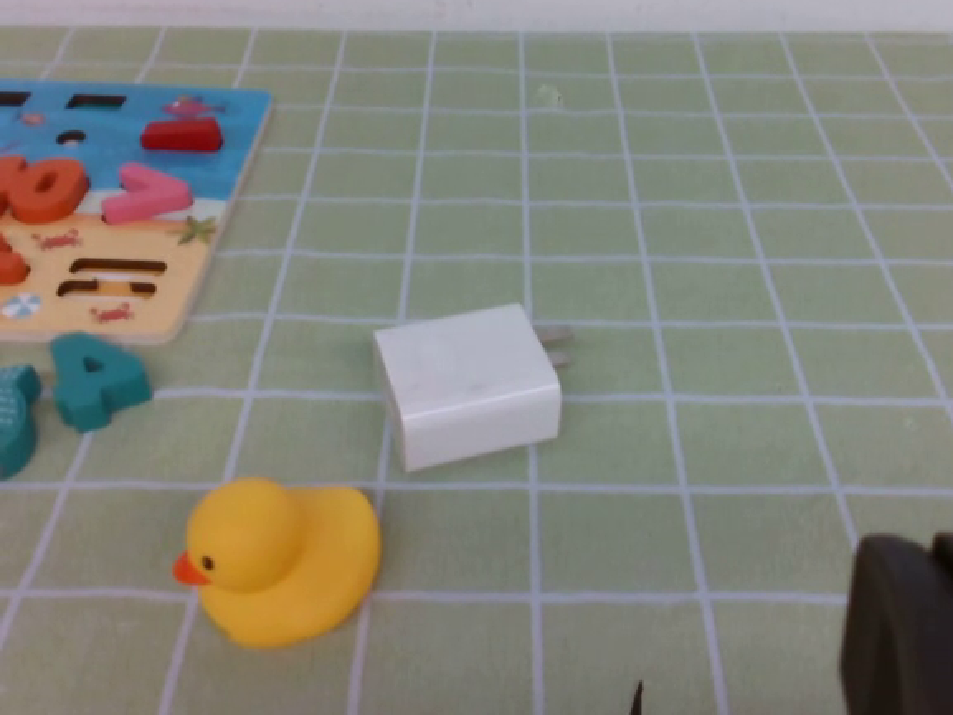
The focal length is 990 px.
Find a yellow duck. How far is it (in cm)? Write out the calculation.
Pixel: (281, 562)
Endpoints: (182, 555), (375, 575)
Size in the image = √((375 - 182)² + (575 - 555)²) = 194 px
True size ≈ 5.5 cm
Depth = focal length × true size / size in the image = 990 × 5.5 / 194 = 28.1 cm
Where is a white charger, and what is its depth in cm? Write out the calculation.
Pixel: (471, 385)
Endpoints: (387, 402), (554, 369)
Size in the image = √((554 - 387)² + (402 - 369)²) = 170 px
True size ≈ 5.7 cm
Depth = focal length × true size / size in the image = 990 × 5.7 / 170 = 33.2 cm
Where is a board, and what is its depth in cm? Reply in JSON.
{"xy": [116, 218], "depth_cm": 42.8}
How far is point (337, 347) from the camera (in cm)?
38.7
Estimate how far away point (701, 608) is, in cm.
30.5
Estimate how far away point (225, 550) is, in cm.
26.7
